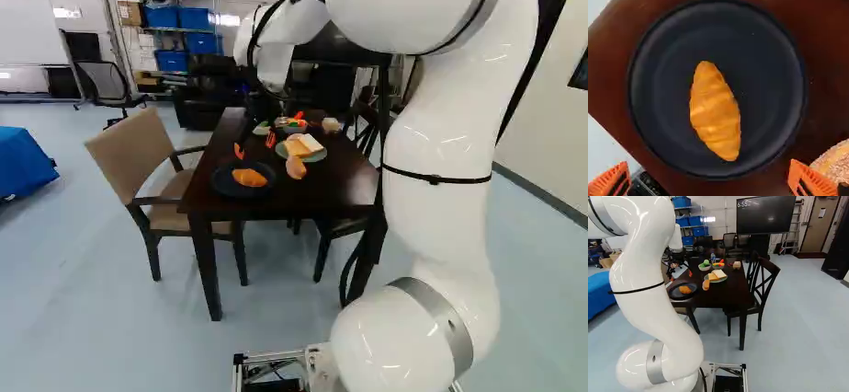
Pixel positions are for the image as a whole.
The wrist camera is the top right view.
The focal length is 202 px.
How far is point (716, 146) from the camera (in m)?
0.282
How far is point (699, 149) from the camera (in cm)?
31.5
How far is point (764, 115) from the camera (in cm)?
30.1
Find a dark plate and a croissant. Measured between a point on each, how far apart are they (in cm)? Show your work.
Dark plate: at (770, 51), depth ≈ 28.4 cm
Croissant: at (715, 111), depth ≈ 26.3 cm
Difference in the image plane ≈ 11.5 cm
Depth difference = 28.4 - 26.3 = 2.1 cm
Straight-line distance = √(difference in the image plane² + depth difference²) = √(11.5² + 2.1²) = 11.7 cm
